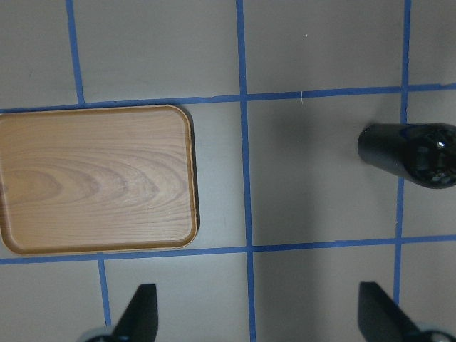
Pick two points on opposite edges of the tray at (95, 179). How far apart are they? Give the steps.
True span ≈ 22.5 cm
Edges: (93, 109), (100, 250)
Span in the image = √((100 − 93)² + (250 − 109)²) = 141 px
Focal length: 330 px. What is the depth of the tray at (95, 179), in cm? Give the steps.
Depth = focal length × true span / span in the image = 330 × 22.5 / 141 = 52.7 cm
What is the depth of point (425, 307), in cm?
55.6
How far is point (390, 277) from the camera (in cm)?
54.6
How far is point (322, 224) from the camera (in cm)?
52.9
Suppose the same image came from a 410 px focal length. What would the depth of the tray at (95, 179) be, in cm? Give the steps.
Depth = focal length × true span / span in the image = 410 × 22.5 / 141 = 65.4 cm
